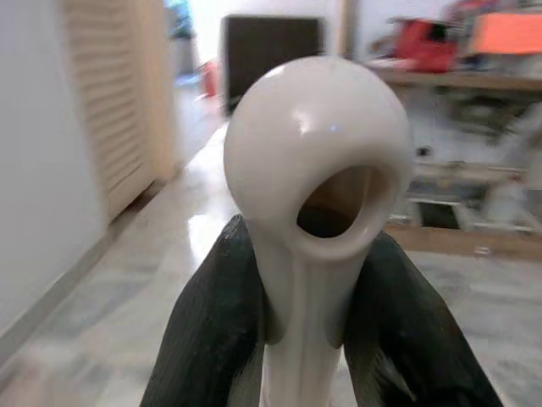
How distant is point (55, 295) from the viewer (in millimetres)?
1005

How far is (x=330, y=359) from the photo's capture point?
0.085 meters

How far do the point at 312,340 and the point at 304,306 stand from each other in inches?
0.48

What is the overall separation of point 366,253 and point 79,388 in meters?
1.021

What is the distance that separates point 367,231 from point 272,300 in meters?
0.024

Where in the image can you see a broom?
(315, 195)

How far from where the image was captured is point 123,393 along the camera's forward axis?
2.724ft

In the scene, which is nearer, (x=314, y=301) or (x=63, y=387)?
(x=314, y=301)

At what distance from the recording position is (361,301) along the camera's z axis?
72mm

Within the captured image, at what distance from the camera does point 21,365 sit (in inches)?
34.84

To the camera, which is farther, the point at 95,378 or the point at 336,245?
the point at 95,378

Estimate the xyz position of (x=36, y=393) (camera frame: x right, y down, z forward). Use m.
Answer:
(-0.569, 0.461, 0.828)

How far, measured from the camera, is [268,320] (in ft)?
0.244

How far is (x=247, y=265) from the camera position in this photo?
0.074 meters

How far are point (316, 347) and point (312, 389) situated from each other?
1.08 inches

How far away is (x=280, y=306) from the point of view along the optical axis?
0.228 feet

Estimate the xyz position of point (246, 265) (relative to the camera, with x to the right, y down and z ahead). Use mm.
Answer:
(-6, 14, 74)
